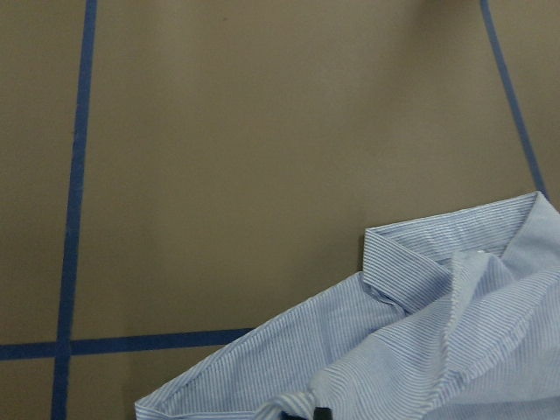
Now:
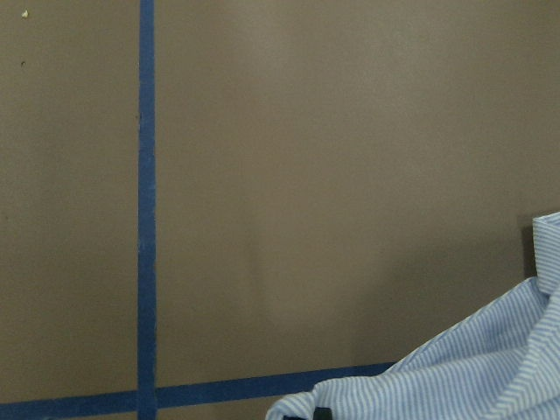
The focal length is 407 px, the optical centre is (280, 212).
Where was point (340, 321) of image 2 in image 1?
[217, 297]
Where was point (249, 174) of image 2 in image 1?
[159, 183]
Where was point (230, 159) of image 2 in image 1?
[145, 171]
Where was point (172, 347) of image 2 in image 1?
[86, 311]
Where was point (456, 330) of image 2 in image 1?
[300, 307]
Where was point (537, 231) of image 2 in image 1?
[367, 238]
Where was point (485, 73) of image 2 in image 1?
[349, 119]
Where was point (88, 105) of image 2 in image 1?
[33, 119]
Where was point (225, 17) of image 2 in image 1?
[152, 58]
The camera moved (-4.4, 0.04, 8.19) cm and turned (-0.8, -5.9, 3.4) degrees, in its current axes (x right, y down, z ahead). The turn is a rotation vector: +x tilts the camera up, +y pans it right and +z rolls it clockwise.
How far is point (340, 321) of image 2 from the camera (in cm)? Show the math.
Same point in image 1: (217, 297)
Lens distortion: small
Corrected for the turn = (217, 297) rotated by (0.8, 5.9, -3.4) degrees = (264, 293)
Disparity in x = 264 - 340 = -76 px
Pixels from centre = 264 - 280 = -16 px
Depth = (focal length * move right - pixels from centre * move ahead) / disparity = (407 * (-4.4) - (-16) * 8.19) / (-76) = (-1790.8 - (-131.04)) / (-76) = -1659.76 / (-76) = 21.8 cm
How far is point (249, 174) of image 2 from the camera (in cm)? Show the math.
Same point in image 1: (159, 183)
Lens distortion: small
Corrected for the turn = (159, 183) rotated by (0.8, 5.9, -3.4) degrees = (202, 184)
Disparity in x = 202 - 249 = -47 px
Pixels from centre = 202 - 280 = -78 px
Depth = (focal length * move right - pixels from centre * move ahead) / disparity = (407 * (-4.4) - (-78) * 8.19) / (-47) = (-1790.8 - (-638.82)) / (-47) = -1151.98 / (-47) = 24.5 cm
